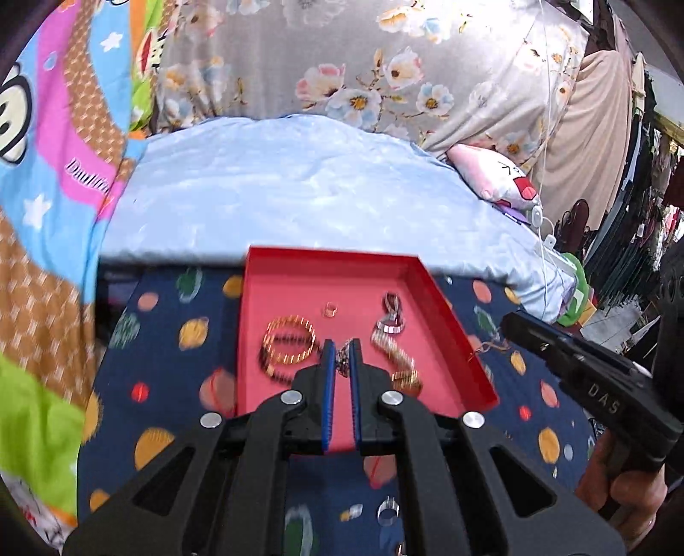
3D dist the red tray near (453, 325) to the spotted cloth near (171, 372) ... 32.1 cm
farther of the red tray near (453, 325) and the spotted cloth near (171, 372) ... the red tray
the light blue quilt near (278, 193) distance from lens ... 46.4 cm
depth reading for the pink plush pillow near (500, 175) ... 83.1 cm
spatial distance the pink plush pillow near (500, 175) to the light blue quilt near (278, 193) ... 85.7 cm
the surface at (264, 360) camera distance ... 24.7 cm
camera-to-surface at (324, 141) distance ... 83.6 cm
